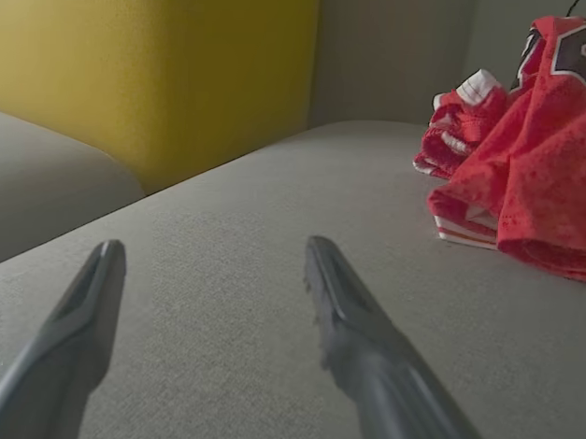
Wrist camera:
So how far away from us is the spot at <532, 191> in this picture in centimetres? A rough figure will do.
31 centimeters
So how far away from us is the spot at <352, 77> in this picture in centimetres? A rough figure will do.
73 centimeters
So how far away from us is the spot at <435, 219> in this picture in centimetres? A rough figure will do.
35 centimeters
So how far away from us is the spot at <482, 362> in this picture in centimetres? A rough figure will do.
23 centimeters
